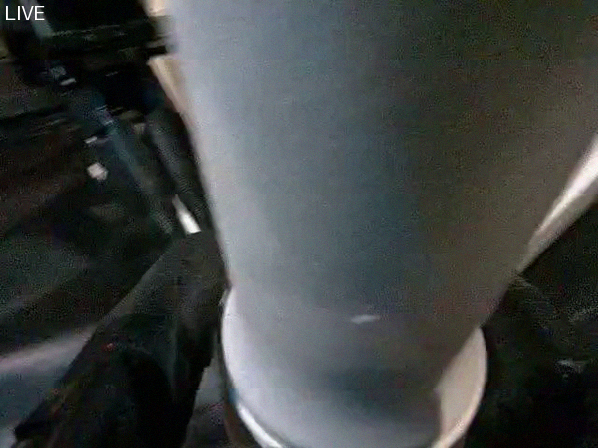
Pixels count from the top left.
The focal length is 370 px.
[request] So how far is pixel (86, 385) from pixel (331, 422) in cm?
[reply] around 5 cm
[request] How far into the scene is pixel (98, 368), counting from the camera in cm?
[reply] around 6 cm
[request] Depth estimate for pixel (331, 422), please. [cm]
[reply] around 7 cm
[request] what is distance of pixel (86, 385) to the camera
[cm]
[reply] around 6 cm
